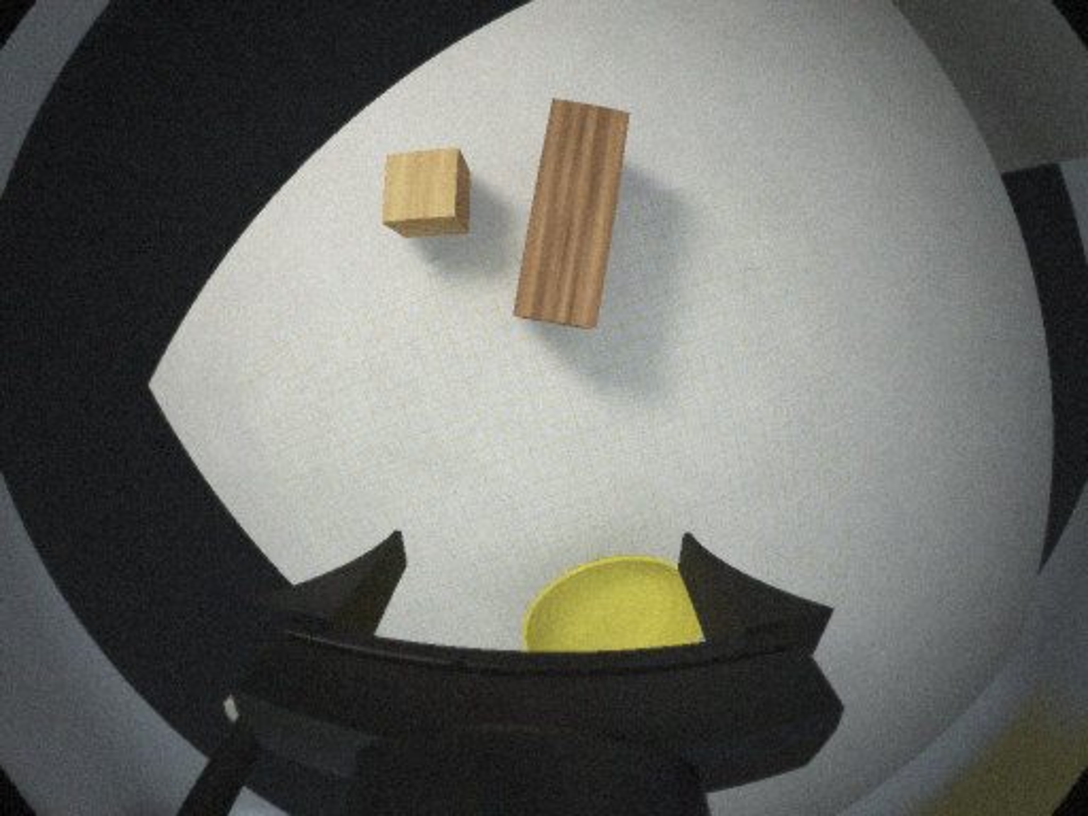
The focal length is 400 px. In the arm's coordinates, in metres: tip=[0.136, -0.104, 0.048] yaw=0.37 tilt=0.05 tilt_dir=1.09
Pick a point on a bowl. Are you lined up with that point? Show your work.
Bowl: pixel (613, 608)
Spot straight below the gripper: (540, 467)
Gap right in the picture ≈ 0.050 m
Gap up in the picture ≈ -0.106 m
Picture right, in the arm's axes = (cos(yaw), sin(yaw)) = (cos(0.37), sin(0.37)) = (0.932, 0.362)
Picture up, in the arm's axes = (-sin(yaw), cos(yaw)) = (-0.362, 0.932)
Move = gap right * picture right + gap up * picture up = 0.050 * (0.932, 0.362) + (-0.106) * (-0.362, 0.932) = (0.085, -0.081) m
Goal = tip + move = (0.136, -0.104) + (0.085, -0.081) = (0.221, -0.185) m
Length of the move = sqrt(0.085^2 + (-0.081)^2) = 0.117 m
Lined up (within 0.02 m)? 0.117 >= 0.02, so no
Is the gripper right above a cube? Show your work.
Cube: pixel (428, 194)
Spot straight below the gripper: (540, 467)
Gap right in the picture ≈ -0.055 m
Gap up in the picture ≈ 0.149 m
Picture right, in the arm's axes = (cos(yaw), sin(yaw)) = (cos(0.37), sin(0.37)) = (0.932, 0.362)
Picture up, in the arm's axes = (-sin(yaw), cos(yaw)) = (-0.362, 0.932)
Move = gap right * picture right + gap up * picture up = -0.055 * (0.932, 0.362) + 0.149 * (-0.362, 0.932) = (-0.105, 0.119) m
Goal = tip + move = (0.136, -0.104) + (-0.105, 0.119) = (0.031, 0.015) m
Length of the move = sqrt((-0.105)^2 + 0.119^2) = 0.159 m
Lined up (within 0.02 m)? 0.159 >= 0.02, so no
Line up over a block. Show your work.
Block: pixel (572, 215)
Spot straight below the gripper: (540, 467)
Gap right in the picture ≈ 0.014 m
Gap up in the picture ≈ 0.132 m
Picture right, in the arm's axes = (cos(yaw), sin(yaw)) = (cos(0.37), sin(0.37)) = (0.932, 0.362)
Picture up, in the arm's axes = (-sin(yaw), cos(yaw)) = (-0.362, 0.932)
Move = gap right * picture right + gap up * picture up = 0.014 * (0.932, 0.362) + 0.132 * (-0.362, 0.932) = (-0.035, 0.128) m
Goal = tip + move = (0.136, -0.104) + (-0.035, 0.128) = (0.101, 0.024) m
Length of the move = sqrt((-0.035)^2 + 0.128^2) = 0.133 m
Lined up before the move (within 0.02 m)? 0.133 >= 0.02, so no
